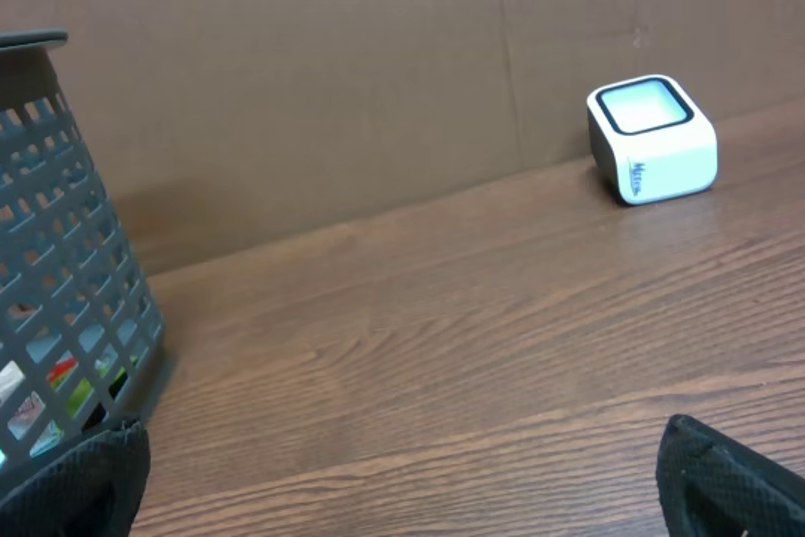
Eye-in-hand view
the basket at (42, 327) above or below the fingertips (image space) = above
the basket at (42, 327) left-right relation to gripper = left
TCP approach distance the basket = 17 centimeters
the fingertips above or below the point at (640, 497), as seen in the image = above
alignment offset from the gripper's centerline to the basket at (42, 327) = left: 21 centimeters and down: 9 centimeters
